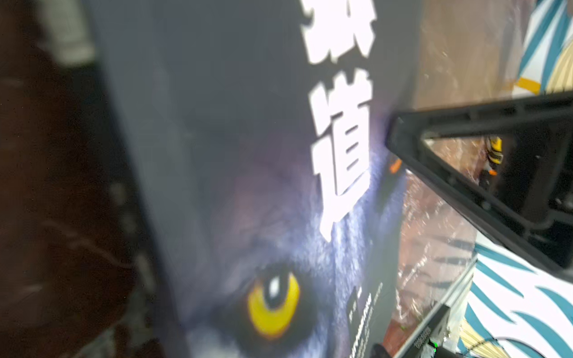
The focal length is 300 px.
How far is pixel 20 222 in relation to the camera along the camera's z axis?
0.194 ft

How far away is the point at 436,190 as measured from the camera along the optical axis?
133 mm

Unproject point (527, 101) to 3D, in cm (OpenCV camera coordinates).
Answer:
(8.9, -2.7, 10.9)

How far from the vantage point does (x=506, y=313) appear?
1.771 ft

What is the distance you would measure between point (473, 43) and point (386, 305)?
8.43 inches

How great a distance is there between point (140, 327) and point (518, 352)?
0.694 meters

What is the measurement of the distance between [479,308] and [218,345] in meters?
0.654

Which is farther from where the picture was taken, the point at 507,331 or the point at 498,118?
the point at 507,331

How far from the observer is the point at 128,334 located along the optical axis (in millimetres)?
80

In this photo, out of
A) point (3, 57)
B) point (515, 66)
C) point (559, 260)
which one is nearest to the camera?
point (3, 57)

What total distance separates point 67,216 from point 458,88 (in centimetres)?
27.3

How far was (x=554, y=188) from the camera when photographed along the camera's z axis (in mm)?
107

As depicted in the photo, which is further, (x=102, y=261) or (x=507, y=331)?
(x=507, y=331)

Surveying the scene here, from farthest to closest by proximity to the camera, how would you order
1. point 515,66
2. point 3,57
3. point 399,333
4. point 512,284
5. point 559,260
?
point 512,284, point 515,66, point 399,333, point 559,260, point 3,57

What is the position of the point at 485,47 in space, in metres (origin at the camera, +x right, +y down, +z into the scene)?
(0.190, -0.117, 0.284)

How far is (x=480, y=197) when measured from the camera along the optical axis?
0.378 feet

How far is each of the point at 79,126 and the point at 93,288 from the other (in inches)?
1.38

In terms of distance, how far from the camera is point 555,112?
106 millimetres

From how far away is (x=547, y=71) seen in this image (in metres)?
0.481

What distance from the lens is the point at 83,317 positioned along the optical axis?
71 millimetres

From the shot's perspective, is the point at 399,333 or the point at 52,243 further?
the point at 399,333

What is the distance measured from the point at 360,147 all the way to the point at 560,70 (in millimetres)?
555

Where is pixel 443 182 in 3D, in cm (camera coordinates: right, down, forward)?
(6.4, 0.2, 12.0)
